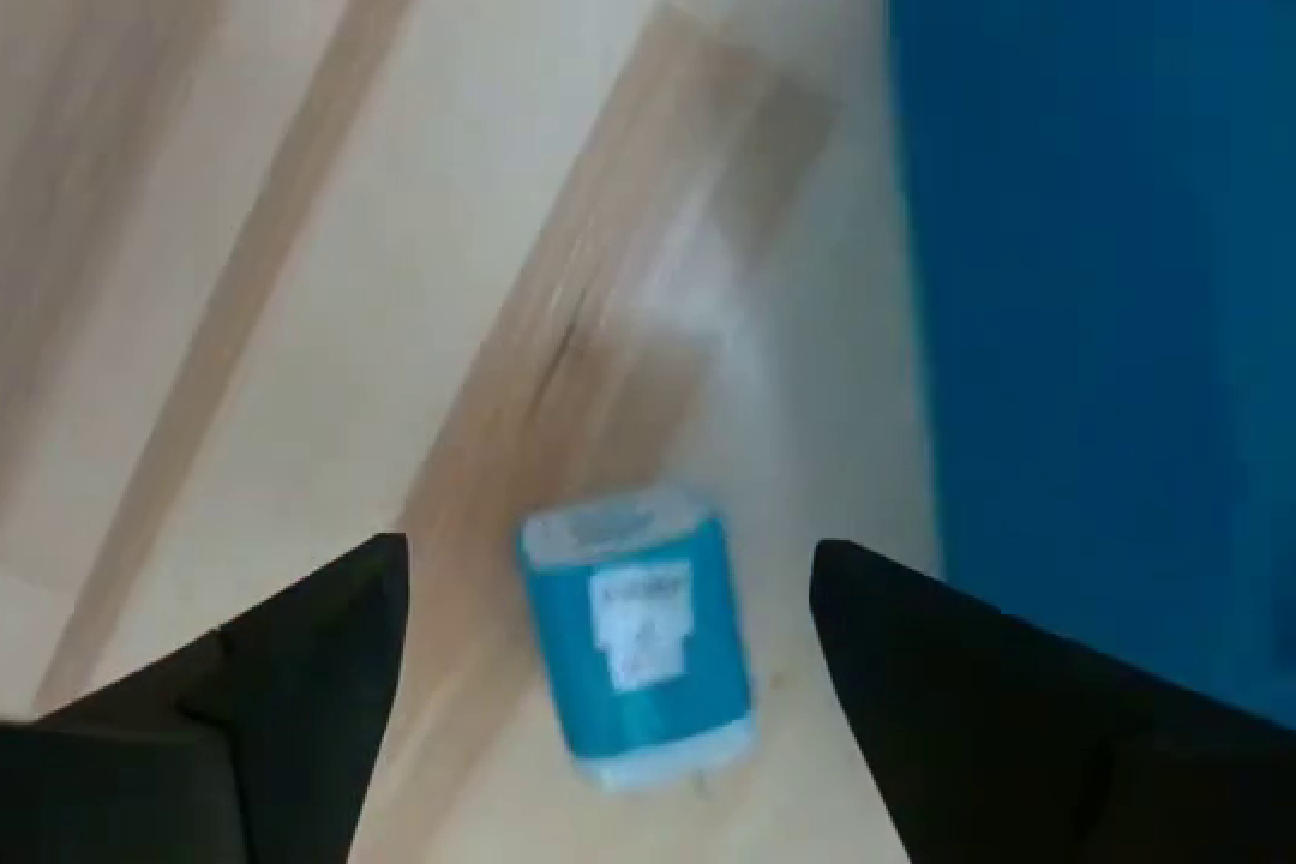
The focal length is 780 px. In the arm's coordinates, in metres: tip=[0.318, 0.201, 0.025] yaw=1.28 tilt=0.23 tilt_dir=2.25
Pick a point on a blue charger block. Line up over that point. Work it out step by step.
Blue charger block: pixel (622, 555)
Spot straight below the gripper: (602, 550)
Gap right in the picture ≈ 0.002 m
Gap up in the picture ≈ 0.000 m
Picture right, in the arm's axes = (cos(yaw), sin(yaw)) = (cos(1.28), sin(1.28)) = (0.287, 0.958)
Picture up, in the arm's axes = (-sin(yaw), cos(yaw)) = (-0.958, 0.287)
Move = gap right × picture right + gap up × picture up = 0.002 × (0.287, 0.958) + 0.000 × (-0.958, 0.287) = (0.001, 0.002) m
Target = tip + move = (0.318, 0.201) + (0.001, 0.002) = (0.319, 0.203) m
Length of the move = √(0.001² + 0.002²) = 0.002 m
Lined up before the move (within 0.02 m)? 0.002 < 0.02, so yes
